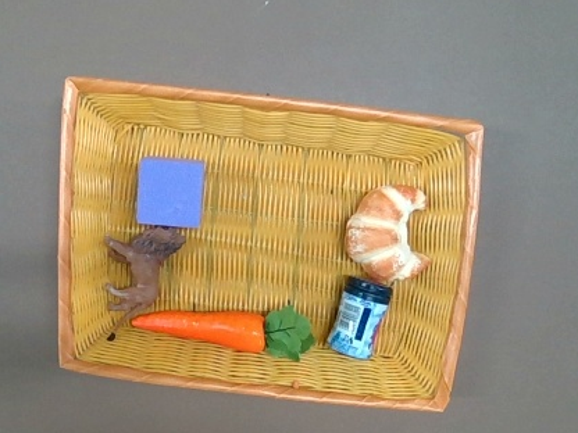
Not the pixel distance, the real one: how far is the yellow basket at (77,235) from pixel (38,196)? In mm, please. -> 87 mm
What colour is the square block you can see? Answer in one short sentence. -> The block is a bluish purple.
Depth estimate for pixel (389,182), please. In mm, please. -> 571 mm
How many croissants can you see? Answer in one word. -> One
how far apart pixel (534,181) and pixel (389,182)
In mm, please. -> 153 mm
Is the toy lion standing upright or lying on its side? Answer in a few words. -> Lying on its side.
